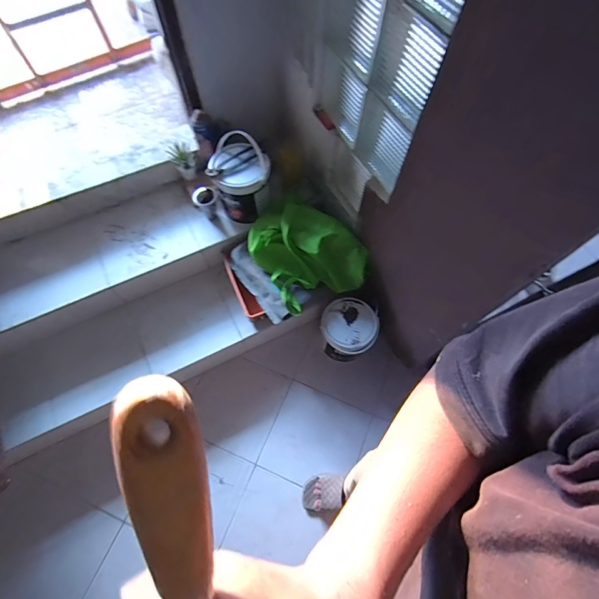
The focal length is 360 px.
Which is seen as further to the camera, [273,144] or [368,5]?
[273,144]

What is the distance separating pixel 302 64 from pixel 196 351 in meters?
0.95

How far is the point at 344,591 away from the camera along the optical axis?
17.9 cm

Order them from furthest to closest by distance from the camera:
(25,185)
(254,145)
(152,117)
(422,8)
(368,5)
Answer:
(152,117) → (25,185) → (254,145) → (368,5) → (422,8)

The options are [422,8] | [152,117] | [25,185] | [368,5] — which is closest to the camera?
[422,8]

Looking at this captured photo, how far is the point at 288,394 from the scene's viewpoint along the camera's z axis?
129.0 cm

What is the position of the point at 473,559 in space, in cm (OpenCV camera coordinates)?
(10.8, 16.3, 22.4)

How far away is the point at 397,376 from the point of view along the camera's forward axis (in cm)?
130.0

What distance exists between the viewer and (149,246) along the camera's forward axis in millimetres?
1242

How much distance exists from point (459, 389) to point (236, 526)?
3.703 feet

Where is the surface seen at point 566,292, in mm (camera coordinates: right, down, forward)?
(161, -4, 216)

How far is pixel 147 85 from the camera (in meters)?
1.78

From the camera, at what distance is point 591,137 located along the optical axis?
2.092 feet

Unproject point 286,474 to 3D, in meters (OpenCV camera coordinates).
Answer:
(-0.045, 0.582, 1.190)

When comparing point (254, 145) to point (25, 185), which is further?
point (25, 185)

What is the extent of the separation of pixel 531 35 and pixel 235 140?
84.1 cm

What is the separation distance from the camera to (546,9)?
49.0 cm

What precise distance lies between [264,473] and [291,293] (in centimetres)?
60.8

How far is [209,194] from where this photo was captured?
122.5 cm

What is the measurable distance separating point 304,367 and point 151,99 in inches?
57.79

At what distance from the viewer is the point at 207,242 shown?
1251mm

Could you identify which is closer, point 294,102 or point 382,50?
point 382,50

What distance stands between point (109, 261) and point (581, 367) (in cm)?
133.5
